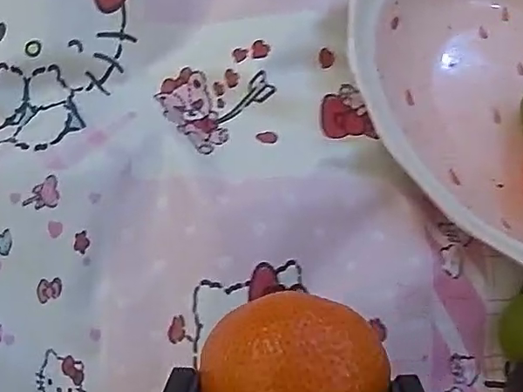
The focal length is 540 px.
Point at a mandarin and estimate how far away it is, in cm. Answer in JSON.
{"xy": [291, 369], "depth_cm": 10.2}
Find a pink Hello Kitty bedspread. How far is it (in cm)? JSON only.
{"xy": [54, 114], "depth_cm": 19.3}
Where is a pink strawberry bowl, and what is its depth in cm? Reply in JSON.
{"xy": [456, 23], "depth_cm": 25.6}
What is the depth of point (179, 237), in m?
0.180
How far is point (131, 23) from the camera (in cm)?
21.6
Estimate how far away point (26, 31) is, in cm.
19.8
